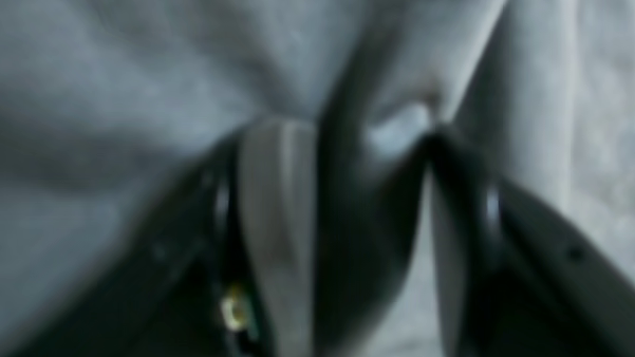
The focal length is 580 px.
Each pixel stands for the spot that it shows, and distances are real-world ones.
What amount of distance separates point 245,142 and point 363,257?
0.116 feet

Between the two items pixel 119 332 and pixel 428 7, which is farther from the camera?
pixel 428 7

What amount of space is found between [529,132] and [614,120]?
46mm

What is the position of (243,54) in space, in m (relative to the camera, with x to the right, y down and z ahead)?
(-0.013, -0.022, 0.107)

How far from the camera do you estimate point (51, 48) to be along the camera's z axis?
3.68 inches

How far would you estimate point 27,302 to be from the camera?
104mm

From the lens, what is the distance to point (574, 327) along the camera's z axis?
0.064 metres

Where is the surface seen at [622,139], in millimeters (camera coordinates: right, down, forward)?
(92, -12, 168)

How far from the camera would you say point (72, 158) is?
0.101 meters

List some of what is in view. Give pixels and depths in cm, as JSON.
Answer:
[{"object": "t-shirt", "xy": [8, 40], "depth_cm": 9.0}]

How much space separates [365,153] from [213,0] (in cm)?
3.8

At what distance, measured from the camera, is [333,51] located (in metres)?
0.113

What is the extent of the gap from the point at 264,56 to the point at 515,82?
60 mm

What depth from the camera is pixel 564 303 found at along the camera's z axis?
6.7cm

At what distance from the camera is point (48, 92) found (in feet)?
0.312

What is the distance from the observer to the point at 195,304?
0.277ft

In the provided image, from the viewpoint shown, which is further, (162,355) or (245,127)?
(245,127)
